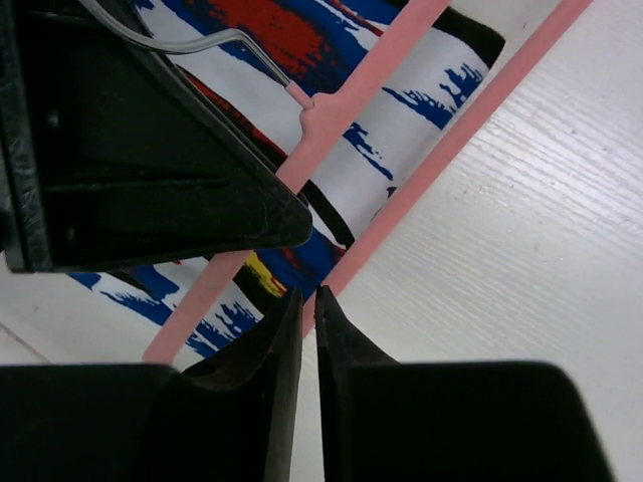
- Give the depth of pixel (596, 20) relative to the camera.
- Approximately 202 millimetres.
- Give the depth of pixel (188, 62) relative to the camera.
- Approximately 205 millimetres.
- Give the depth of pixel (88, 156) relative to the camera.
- Approximately 110 millimetres.
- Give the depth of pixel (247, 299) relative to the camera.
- Approximately 225 millimetres.
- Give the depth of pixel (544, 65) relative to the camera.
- Approximately 209 millimetres.
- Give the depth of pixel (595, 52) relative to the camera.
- Approximately 204 millimetres.
